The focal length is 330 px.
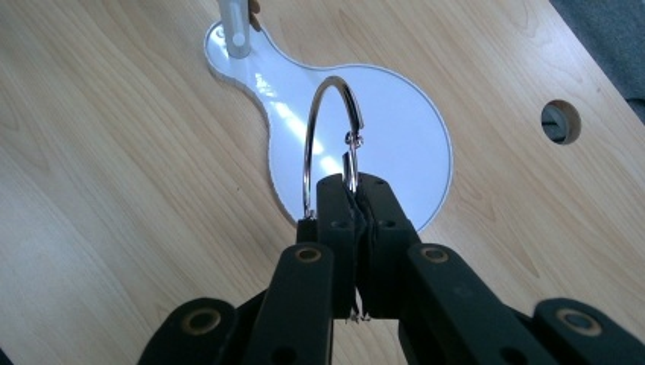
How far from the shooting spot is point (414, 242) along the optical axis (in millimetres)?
82

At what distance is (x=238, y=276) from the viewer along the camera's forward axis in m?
0.28

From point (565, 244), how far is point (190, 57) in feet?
1.32

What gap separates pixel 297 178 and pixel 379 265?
206 millimetres

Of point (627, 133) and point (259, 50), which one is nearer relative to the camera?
point (259, 50)

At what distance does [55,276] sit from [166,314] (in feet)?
0.29

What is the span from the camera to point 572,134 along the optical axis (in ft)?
1.16

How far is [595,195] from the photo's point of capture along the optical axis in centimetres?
34.5

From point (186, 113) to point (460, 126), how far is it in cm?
25.8

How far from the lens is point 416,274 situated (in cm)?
6.8

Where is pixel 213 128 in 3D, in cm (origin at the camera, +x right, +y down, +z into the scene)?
(-9.4, -4.7, 28.8)

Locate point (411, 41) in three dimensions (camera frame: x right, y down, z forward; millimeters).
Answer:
(90, -140, 330)

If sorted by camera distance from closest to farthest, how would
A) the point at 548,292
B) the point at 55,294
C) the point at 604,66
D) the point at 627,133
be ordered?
the point at 55,294 < the point at 548,292 < the point at 627,133 < the point at 604,66

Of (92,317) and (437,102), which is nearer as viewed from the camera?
(92,317)

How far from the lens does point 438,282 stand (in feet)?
0.21

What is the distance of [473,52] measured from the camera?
34.0cm

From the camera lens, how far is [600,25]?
112.3 cm

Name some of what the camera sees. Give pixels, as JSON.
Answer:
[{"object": "metal key ring", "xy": [332, 130]}]
